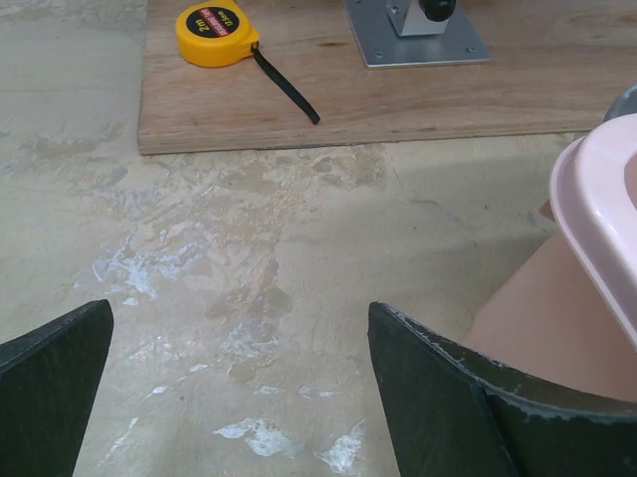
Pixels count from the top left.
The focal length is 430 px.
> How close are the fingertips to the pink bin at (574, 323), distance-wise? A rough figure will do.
112 mm.
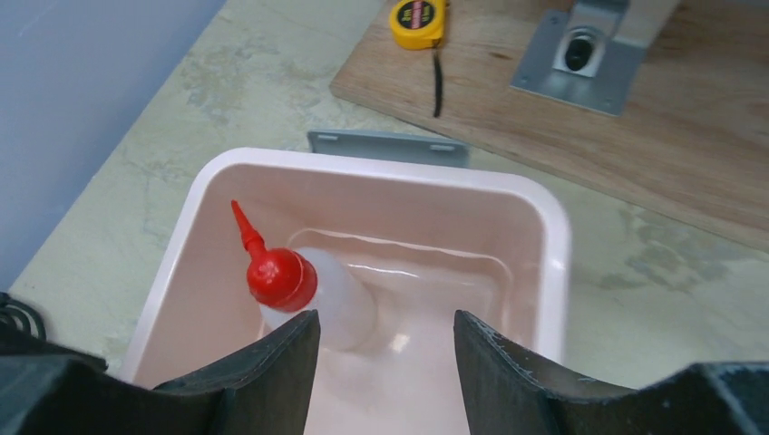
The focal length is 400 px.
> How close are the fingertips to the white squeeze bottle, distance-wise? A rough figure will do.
80 mm.
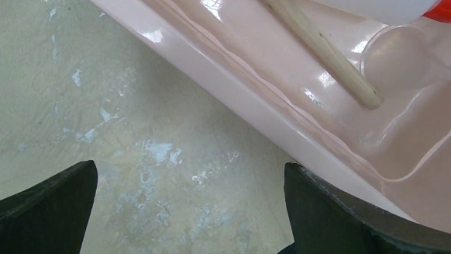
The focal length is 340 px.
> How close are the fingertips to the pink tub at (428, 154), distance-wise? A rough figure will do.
211 mm.
